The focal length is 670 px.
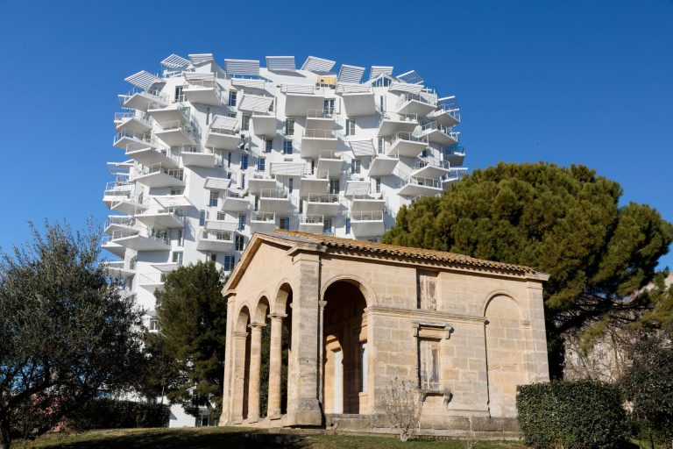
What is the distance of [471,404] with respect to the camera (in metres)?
21.2

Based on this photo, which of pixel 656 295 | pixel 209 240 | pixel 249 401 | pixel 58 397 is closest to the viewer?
pixel 58 397

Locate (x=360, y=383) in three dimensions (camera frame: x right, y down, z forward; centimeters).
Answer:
(82, 543, 2288)

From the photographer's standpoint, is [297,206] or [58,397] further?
[297,206]

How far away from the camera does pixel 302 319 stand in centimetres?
1934

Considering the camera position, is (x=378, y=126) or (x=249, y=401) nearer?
(x=249, y=401)

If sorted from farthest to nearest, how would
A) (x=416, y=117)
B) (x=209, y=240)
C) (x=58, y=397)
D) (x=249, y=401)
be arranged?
(x=416, y=117)
(x=209, y=240)
(x=249, y=401)
(x=58, y=397)

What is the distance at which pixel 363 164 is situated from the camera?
76562mm

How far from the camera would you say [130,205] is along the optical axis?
7062 centimetres

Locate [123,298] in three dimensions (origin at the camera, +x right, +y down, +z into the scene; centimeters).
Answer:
(-640, 223, 2017)

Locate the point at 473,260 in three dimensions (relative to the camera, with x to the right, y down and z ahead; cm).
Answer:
(474, 123, 2312)

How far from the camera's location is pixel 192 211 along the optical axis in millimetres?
70062

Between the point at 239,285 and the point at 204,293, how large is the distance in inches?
516

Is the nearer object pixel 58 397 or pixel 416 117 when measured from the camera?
pixel 58 397

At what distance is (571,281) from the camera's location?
90.9ft

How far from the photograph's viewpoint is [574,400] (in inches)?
677

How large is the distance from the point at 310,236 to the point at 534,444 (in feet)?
31.6

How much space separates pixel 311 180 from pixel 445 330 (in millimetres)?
51867

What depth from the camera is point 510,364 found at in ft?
74.2

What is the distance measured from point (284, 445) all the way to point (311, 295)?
456 cm

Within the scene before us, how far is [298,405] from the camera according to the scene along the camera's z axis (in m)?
18.5

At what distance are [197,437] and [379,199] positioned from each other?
56.0 metres

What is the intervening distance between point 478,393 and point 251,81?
6132cm
